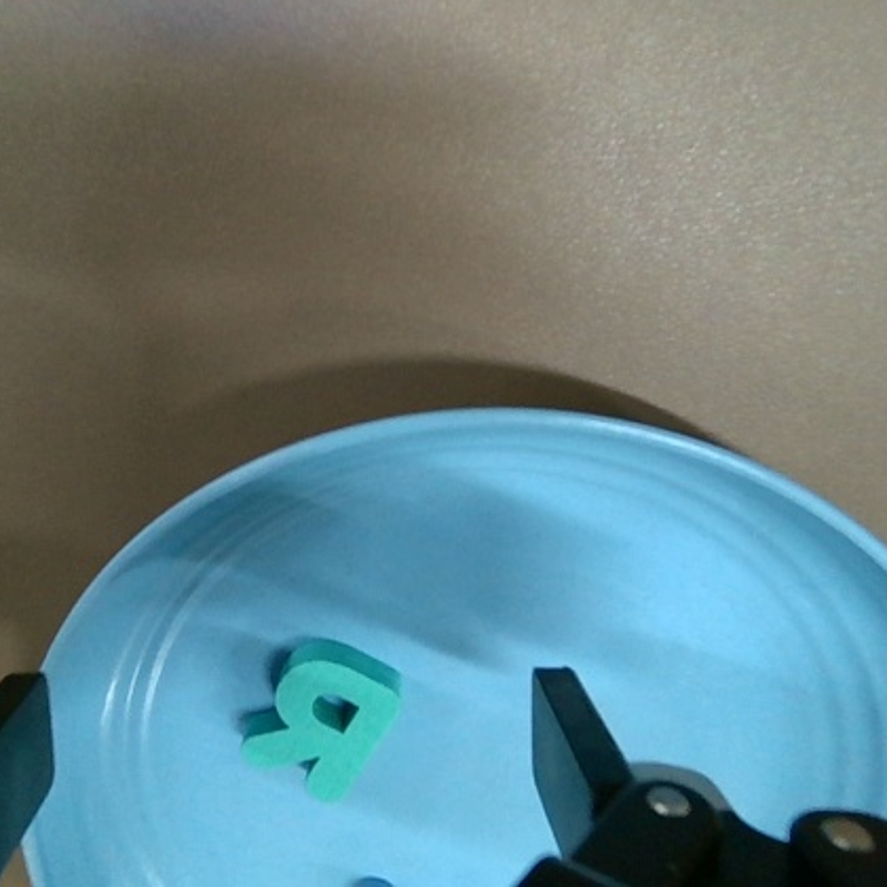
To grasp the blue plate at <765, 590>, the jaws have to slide right.
